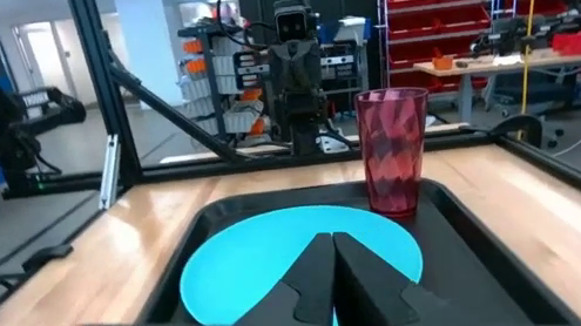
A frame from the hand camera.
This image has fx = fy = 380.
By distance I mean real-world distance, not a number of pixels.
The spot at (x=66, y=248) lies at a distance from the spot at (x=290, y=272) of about 0.561 m.
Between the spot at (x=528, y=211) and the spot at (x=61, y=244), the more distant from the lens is the spot at (x=61, y=244).
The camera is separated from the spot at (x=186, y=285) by 0.352 m.
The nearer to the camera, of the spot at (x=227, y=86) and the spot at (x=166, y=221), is the spot at (x=166, y=221).
